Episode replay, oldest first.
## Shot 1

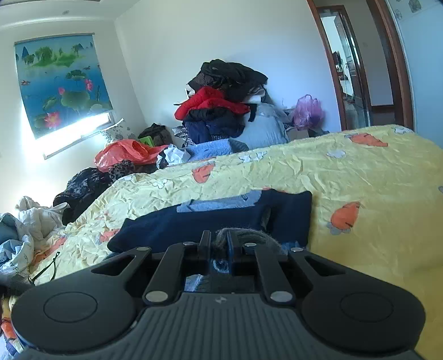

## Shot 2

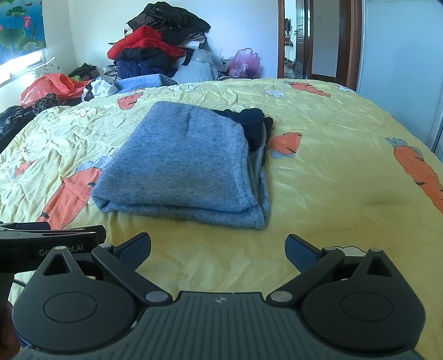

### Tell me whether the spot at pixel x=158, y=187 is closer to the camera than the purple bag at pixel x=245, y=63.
Yes.

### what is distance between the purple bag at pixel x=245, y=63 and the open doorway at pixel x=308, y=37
Roughly 2.4m.

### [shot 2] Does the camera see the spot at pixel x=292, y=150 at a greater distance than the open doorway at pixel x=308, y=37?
No.

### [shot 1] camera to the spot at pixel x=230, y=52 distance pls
Roughly 2.2m.

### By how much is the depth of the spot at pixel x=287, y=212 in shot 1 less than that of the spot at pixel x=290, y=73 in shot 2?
3.0m.

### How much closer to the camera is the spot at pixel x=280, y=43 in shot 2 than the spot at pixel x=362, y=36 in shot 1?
0.6m.

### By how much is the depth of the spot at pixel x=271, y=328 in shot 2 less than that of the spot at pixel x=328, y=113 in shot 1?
2.1m.

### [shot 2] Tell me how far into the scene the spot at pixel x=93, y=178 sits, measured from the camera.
Roughly 0.3m.

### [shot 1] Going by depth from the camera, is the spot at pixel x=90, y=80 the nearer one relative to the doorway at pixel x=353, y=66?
Yes.

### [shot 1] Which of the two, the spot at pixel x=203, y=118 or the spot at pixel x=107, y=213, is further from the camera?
The spot at pixel x=203, y=118.

